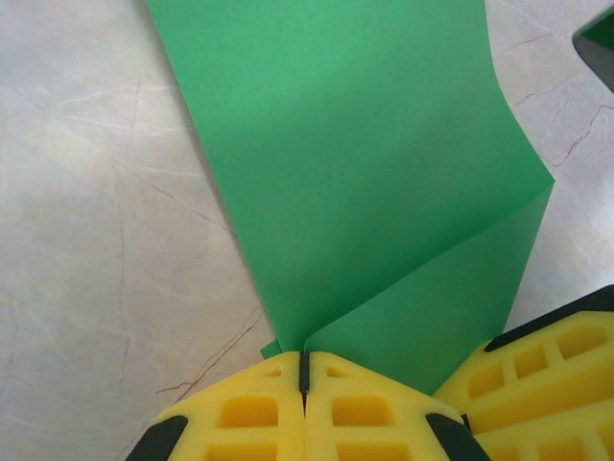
Operator: If you stretched a string from the point at x=110, y=271 straight to the point at x=125, y=165, how long would it be (millimetres)?
Robot: 22 mm
Operator: What is the depth value of the point at x=322, y=89 (millimetres)?
Robot: 94 mm
Operator: Depth to the point at x=486, y=133, please. (Unit: millimetres)
Robot: 117 mm
Operator: I need to know which of the point at x=601, y=227 and the point at x=314, y=58 is farther from the camera.
Robot: The point at x=601, y=227
Operator: Guess how far the point at x=588, y=189 is from the lens. (Unit: millimetres)
Robot: 139 mm
Operator: Depth reading at the point at x=125, y=165 (millimetres)?
Robot: 78 mm
Operator: The point at x=110, y=271 — depth (millimetres)?
Robot: 77 mm
